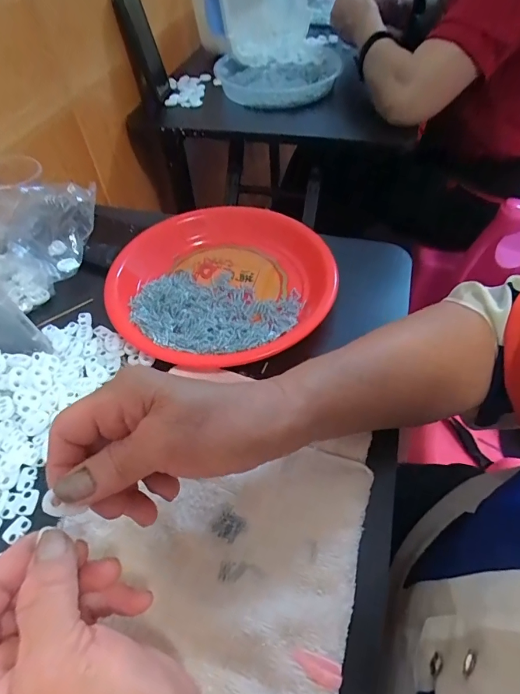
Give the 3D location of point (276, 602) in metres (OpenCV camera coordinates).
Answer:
(0.010, 0.153, 0.243)

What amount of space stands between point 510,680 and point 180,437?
19.4 cm

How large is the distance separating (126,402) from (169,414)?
0.073 feet

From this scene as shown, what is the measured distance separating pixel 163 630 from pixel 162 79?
2.692 feet

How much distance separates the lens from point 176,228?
1.545ft

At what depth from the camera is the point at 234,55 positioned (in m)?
0.785

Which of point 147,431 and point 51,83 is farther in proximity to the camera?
point 51,83

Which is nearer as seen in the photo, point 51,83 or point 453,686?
point 453,686

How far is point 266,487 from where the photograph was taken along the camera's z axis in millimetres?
289

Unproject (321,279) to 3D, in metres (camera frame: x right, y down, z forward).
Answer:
(0.061, -0.067, 0.404)

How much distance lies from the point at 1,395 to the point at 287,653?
29.1 cm

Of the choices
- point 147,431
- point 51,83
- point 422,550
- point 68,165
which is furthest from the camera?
point 68,165

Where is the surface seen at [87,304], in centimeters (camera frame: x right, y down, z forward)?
(-18.2, -4.5, 42.6)

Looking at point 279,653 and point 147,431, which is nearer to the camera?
point 147,431

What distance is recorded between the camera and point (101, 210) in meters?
0.518

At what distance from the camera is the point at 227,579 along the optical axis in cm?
25.4

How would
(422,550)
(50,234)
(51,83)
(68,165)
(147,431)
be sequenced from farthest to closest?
(68,165) > (51,83) > (50,234) > (422,550) > (147,431)

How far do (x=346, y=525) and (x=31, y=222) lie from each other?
41.2 centimetres

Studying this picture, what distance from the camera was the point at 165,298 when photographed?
40.8 centimetres

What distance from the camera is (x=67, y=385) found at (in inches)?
13.88

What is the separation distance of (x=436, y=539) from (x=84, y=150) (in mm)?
693

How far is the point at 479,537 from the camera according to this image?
0.258 m

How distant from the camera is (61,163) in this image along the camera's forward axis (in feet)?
1.979
